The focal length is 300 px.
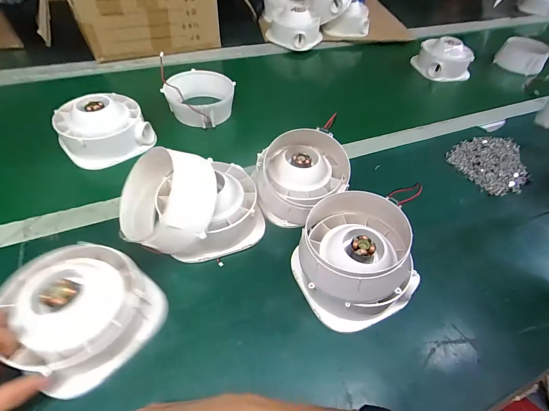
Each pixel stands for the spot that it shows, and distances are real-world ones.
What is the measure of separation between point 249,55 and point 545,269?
2.504 ft

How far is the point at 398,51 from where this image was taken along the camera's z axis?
0.922 metres

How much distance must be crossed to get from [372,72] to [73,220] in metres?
0.942

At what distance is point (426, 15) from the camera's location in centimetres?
129.9

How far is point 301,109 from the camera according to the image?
0.911 meters

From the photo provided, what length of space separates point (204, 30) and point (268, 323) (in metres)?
0.707

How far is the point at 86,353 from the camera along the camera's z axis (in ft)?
0.899

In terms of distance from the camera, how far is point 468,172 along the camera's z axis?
0.520m

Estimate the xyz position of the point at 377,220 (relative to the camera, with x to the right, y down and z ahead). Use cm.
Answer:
(13.7, 2.1, 38.5)

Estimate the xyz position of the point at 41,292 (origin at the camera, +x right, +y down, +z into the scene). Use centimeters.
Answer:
(-21.9, 8.4, 29.2)

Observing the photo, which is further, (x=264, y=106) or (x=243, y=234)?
(x=264, y=106)

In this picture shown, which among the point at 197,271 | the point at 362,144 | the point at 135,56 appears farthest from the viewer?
the point at 135,56

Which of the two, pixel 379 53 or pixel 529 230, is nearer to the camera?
pixel 529 230

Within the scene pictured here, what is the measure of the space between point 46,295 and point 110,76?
55.7cm

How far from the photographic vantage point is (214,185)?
0.354 m

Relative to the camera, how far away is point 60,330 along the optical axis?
28.1cm

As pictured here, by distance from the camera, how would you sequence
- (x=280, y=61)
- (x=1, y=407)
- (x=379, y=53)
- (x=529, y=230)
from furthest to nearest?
(x=379, y=53), (x=280, y=61), (x=529, y=230), (x=1, y=407)

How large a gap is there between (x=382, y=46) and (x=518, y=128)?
50.9 centimetres

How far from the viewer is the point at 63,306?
0.941 ft

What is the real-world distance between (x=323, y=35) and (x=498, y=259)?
0.736 metres

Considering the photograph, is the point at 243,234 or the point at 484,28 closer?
the point at 243,234

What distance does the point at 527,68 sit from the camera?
0.788 m

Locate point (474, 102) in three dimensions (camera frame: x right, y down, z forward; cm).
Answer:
(64.0, -32.5, 94.0)
